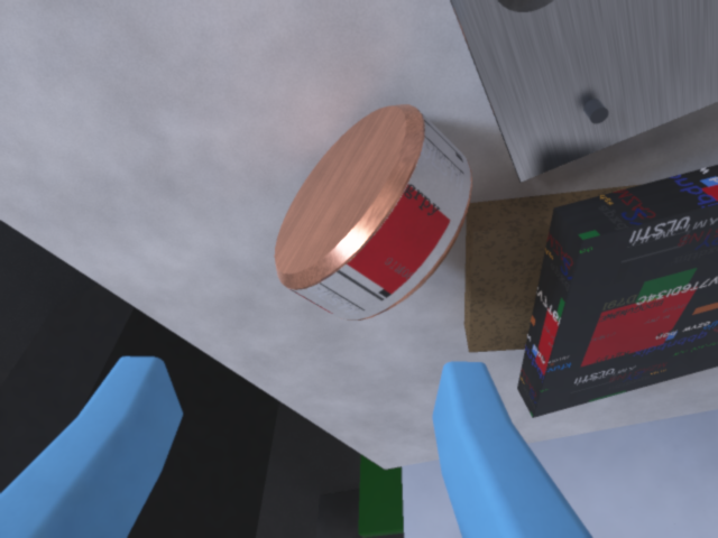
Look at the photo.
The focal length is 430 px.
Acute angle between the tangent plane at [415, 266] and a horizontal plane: 23 degrees
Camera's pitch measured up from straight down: 46 degrees
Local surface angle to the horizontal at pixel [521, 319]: 0 degrees
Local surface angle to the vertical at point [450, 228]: 41 degrees
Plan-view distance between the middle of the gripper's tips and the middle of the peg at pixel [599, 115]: 9.9 centimeters
